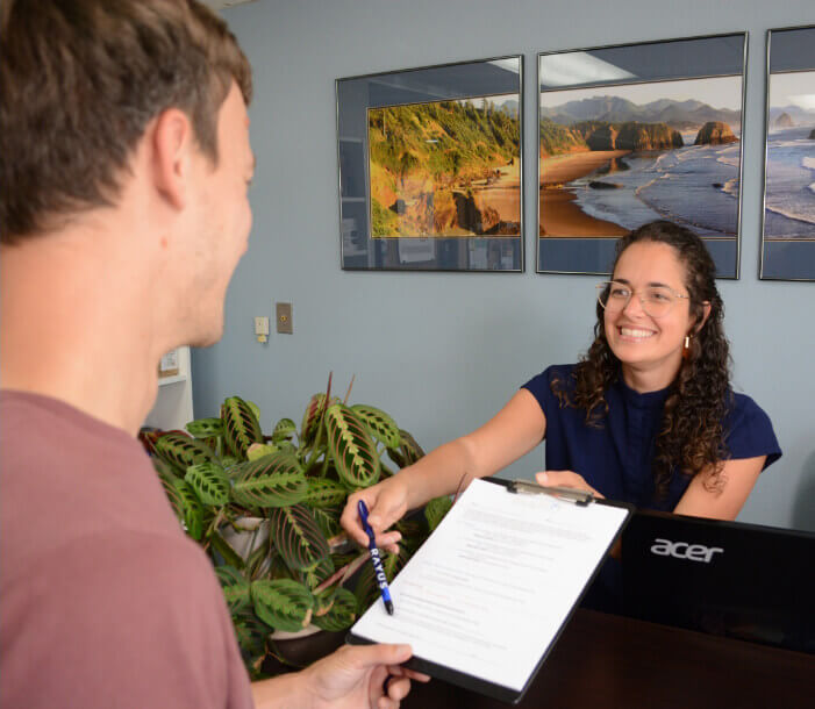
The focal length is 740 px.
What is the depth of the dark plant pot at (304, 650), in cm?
103.5
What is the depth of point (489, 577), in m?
0.913
